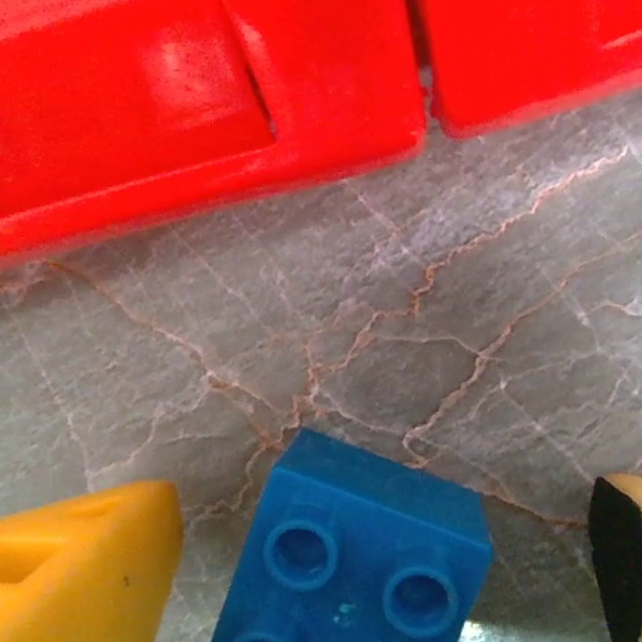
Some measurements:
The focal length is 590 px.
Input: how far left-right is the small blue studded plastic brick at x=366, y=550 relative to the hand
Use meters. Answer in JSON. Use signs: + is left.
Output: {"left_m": 0.001}
